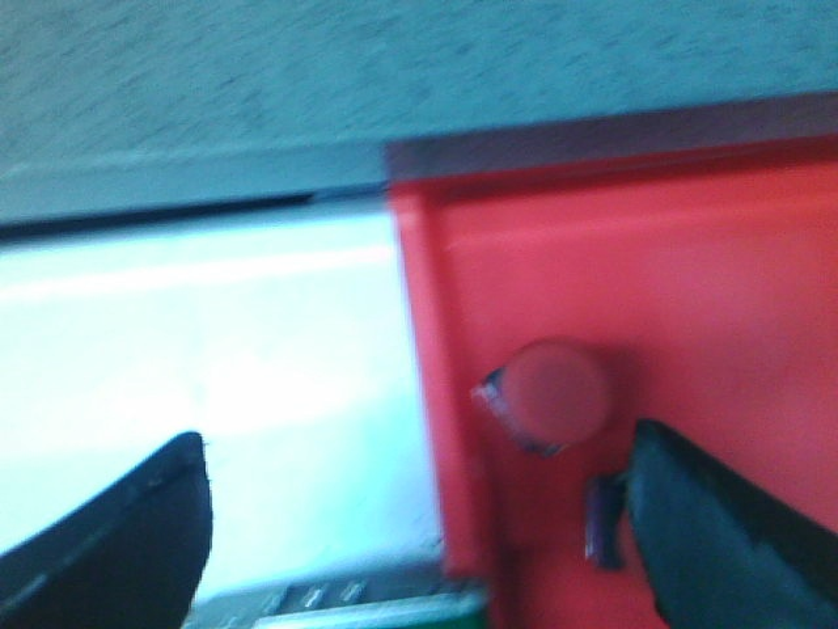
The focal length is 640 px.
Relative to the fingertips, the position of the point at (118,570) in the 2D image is lower.
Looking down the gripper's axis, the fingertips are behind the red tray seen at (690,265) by 19 cm.
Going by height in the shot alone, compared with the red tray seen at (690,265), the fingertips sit lower.
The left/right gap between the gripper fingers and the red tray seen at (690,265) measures 12 cm right.
